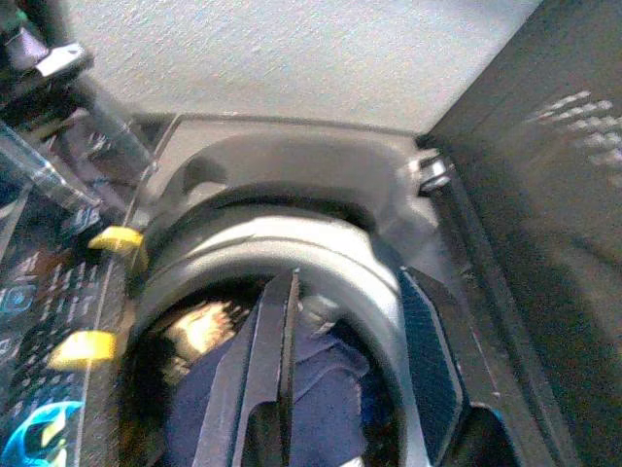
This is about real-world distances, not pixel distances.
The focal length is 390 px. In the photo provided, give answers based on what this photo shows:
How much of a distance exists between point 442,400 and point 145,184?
1.115 feet

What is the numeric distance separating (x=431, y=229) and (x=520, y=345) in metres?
0.154

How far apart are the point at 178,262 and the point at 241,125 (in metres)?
0.180

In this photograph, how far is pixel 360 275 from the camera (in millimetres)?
491

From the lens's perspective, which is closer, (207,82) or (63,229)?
(63,229)

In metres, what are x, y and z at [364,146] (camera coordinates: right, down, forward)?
(0.064, -0.098, 0.468)

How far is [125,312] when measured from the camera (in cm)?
28.8

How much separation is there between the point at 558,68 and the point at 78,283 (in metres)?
0.406

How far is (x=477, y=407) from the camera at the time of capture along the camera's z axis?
65 mm

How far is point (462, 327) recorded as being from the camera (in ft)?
0.261

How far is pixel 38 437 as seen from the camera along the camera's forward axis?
21.5 cm

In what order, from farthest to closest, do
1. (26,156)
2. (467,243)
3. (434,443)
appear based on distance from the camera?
1. (467,243)
2. (26,156)
3. (434,443)

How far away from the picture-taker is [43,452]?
0.696 ft

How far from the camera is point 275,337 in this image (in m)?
0.080

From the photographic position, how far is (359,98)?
58.8 cm

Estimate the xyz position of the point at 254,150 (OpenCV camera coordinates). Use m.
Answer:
(-0.066, -0.090, 0.452)

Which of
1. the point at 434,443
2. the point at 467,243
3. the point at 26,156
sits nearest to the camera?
the point at 434,443

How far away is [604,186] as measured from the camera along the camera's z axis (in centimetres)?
28.8

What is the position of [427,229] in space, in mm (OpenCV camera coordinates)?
(130, 0, 441)

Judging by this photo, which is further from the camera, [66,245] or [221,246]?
[221,246]

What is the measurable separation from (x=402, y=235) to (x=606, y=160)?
21.8 cm

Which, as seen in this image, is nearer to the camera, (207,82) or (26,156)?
(26,156)

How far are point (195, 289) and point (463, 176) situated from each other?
329 mm
